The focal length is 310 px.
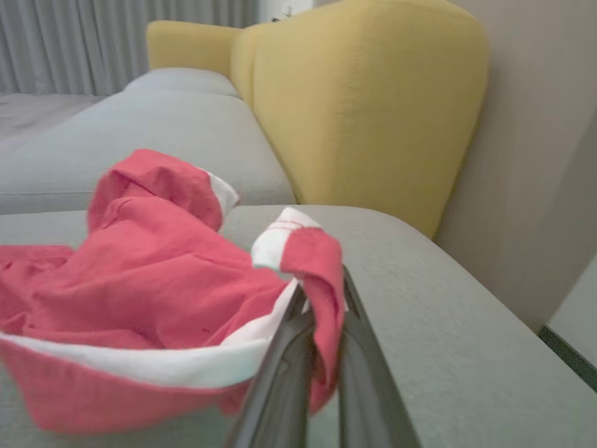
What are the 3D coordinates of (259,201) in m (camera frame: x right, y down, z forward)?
(-0.073, -0.042, 0.588)

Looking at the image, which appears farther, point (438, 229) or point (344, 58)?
point (438, 229)

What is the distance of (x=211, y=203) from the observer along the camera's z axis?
241 mm

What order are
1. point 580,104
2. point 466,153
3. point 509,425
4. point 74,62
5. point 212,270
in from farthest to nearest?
point 74,62
point 466,153
point 580,104
point 509,425
point 212,270

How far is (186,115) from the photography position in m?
0.943

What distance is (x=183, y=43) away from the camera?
241.5cm

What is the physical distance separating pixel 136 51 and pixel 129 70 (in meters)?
0.184

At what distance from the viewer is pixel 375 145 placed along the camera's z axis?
0.556m

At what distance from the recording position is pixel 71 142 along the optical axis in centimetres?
64.0

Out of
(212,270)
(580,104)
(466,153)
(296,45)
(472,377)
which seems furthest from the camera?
(296,45)

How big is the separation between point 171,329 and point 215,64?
271.8 cm

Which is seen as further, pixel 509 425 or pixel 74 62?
pixel 74 62

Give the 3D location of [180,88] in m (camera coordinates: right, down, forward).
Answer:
(-0.540, -0.623, 1.501)

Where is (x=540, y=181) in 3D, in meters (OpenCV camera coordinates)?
(0.411, -0.074, 0.494)

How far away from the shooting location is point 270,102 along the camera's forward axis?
1.058 m

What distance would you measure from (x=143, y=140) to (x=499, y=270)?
770 millimetres

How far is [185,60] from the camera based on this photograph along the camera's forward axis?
8.086 feet

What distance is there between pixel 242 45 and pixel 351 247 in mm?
1716

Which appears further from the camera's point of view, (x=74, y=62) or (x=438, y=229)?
(x=74, y=62)

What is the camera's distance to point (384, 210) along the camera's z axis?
62.2 cm

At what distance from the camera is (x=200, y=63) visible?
2.474m

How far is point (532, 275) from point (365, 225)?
0.428 m

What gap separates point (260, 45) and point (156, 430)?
1.427 metres
